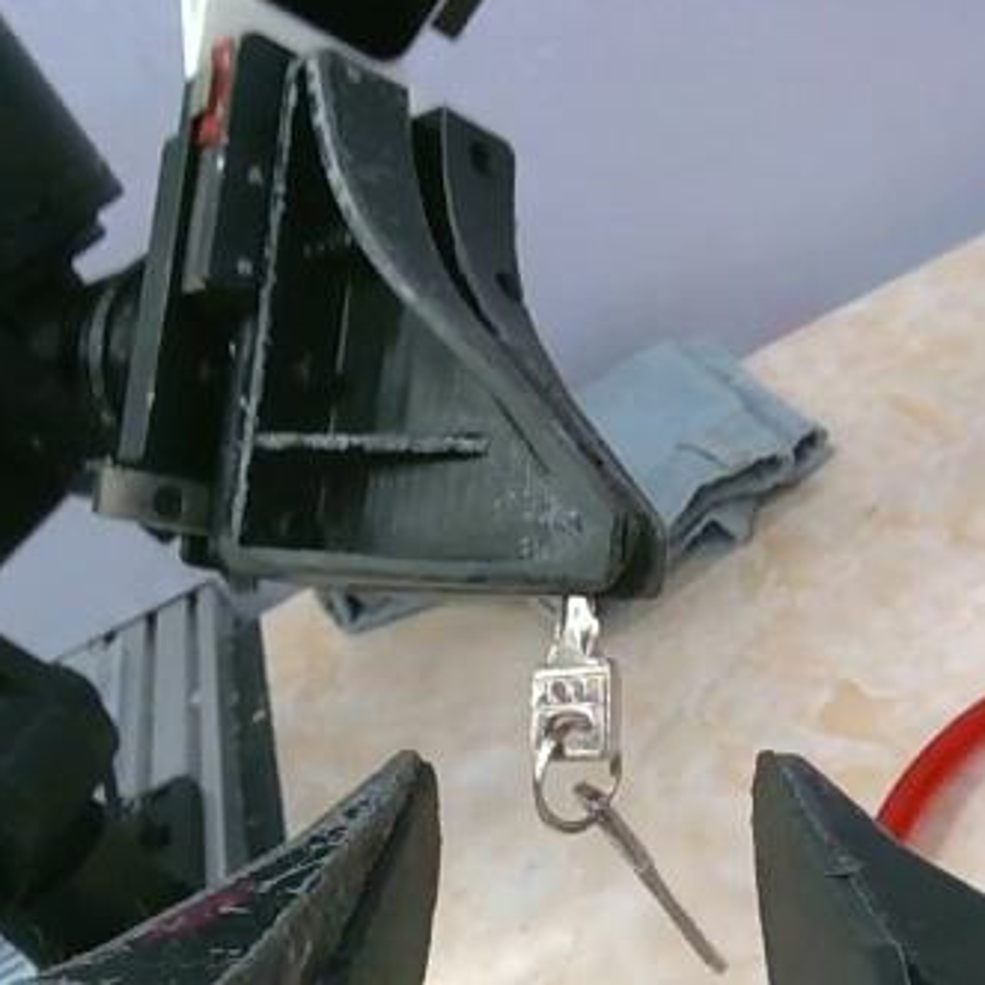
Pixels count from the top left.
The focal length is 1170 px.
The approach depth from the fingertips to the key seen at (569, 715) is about 3 cm.
